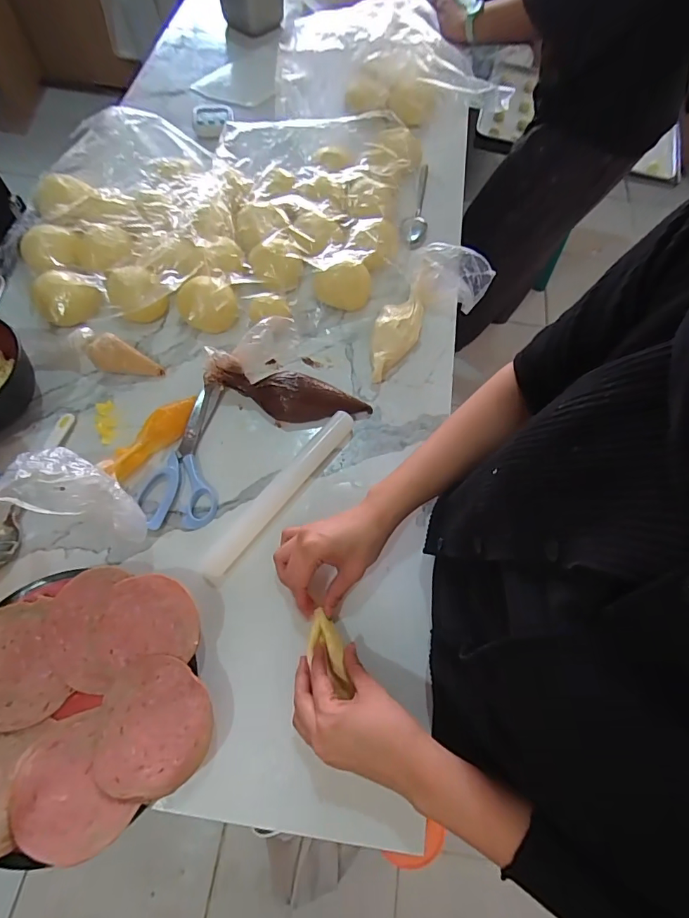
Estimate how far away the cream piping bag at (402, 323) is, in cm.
55.8
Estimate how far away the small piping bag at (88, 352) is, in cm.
53.7
